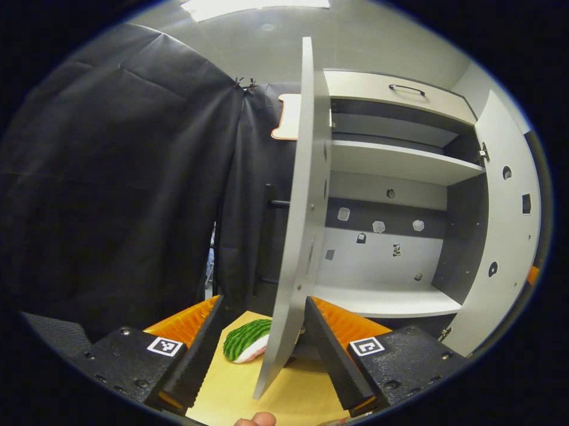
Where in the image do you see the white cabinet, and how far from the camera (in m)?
(392, 163), 0.478 m

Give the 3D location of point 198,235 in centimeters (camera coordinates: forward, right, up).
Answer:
(63.5, -31.3, -9.4)

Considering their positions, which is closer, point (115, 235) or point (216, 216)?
point (115, 235)

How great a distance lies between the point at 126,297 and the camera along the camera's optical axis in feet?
1.148

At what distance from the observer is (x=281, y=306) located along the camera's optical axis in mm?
154

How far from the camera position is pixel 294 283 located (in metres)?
0.155

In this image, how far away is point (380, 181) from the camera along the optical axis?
0.631 meters

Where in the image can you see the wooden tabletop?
[239,396]

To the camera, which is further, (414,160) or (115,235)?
(414,160)

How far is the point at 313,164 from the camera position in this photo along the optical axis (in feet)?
0.543

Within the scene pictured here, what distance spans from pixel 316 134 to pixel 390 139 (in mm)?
640

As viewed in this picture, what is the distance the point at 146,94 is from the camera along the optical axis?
340mm

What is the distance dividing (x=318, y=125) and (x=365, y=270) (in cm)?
62.0

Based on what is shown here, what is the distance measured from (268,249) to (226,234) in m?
0.192

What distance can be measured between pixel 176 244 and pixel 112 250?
0.751 feet

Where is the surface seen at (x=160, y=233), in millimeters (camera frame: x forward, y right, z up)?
(477, -370, -69)

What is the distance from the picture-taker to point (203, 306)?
4.36 inches

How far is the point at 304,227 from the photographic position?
0.157m

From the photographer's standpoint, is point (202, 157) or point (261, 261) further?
point (261, 261)
